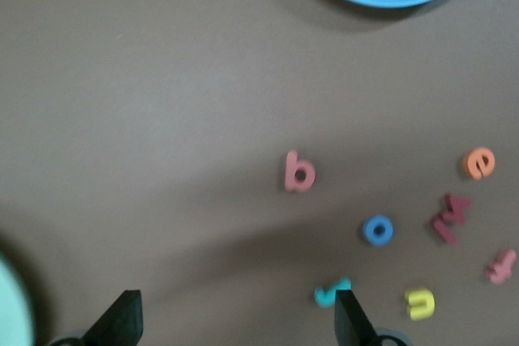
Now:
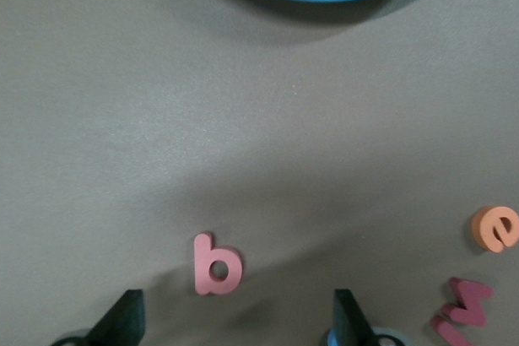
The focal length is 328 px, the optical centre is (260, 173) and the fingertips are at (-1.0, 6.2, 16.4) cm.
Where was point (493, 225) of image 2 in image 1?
[476, 161]
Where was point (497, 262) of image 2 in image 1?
[477, 186]
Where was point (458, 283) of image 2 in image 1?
[450, 197]
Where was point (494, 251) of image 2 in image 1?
[476, 178]
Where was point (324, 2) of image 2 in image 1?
[380, 7]
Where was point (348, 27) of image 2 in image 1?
[393, 22]
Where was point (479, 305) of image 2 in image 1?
[462, 211]
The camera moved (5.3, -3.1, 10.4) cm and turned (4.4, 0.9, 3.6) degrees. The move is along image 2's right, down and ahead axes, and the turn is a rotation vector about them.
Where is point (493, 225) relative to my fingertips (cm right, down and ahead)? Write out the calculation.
In image 1: (476, 161)
Lens distortion: small
With the camera's turn undone = (476, 161) rotated by (-4.4, -0.9, -3.6) degrees = (468, 173)
Disparity in y = 173 - 225 = -52 px
Pixels from centre = 173 - 173 = 0 px
Depth = (focal length * move down - pixels from centre * move ahead) / disparity = (328 * (-3.1) - 0 * 10.4) / (-52) = (-1016.8 - 0) / (-52) = -1016.8 / (-52) = 19.6 cm
Right of the camera ~ 14.1 cm
Down from the camera ~ 3.2 cm
From the fingertips = (right, down, depth) - fingertips = (14.1, 3.2, 19.6) - (-1.0, 6.2, 16.4) = (15.1, -3.0, 3.2) cm
Between the fingers? no
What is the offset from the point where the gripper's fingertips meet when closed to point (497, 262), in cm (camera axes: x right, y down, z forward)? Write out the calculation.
In image 1: (477, 186)
Lens distortion: small
With the camera's turn undone = (477, 186) rotated by (-4.4, -0.9, -3.6) degrees = (472, 198)
Disparity in y = 198 - 262 = -64 px
Pixels from centre = 198 - 173 = 25 px
Depth = (focal length * move down - pixels from centre * move ahead) / disparity = (328 * (-3.1) - 25 * 10.4) / (-64) = (-1016.8 - 260) / (-64) = -1276.8 / (-64) = 19.9 cm
Right of the camera ~ 14.6 cm
Down from the camera ~ 5.5 cm
From the fingertips = (right, down, depth) - fingertips = (14.6, 5.5, 19.9) - (-1.0, 6.2, 16.4) = (15.6, -0.7, 3.5) cm
Between the fingers? no
